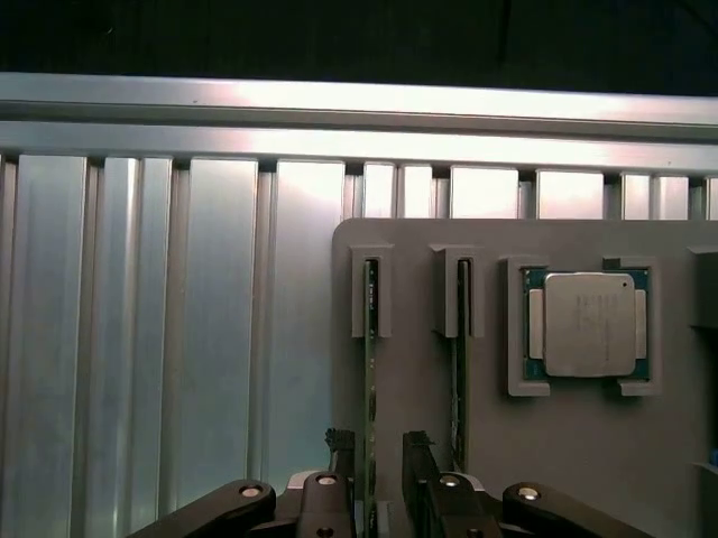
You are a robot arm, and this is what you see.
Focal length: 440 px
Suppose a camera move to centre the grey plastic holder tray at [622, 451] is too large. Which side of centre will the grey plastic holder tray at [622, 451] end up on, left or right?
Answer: Left
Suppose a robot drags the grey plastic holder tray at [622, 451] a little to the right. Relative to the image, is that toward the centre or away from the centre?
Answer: Away from the centre
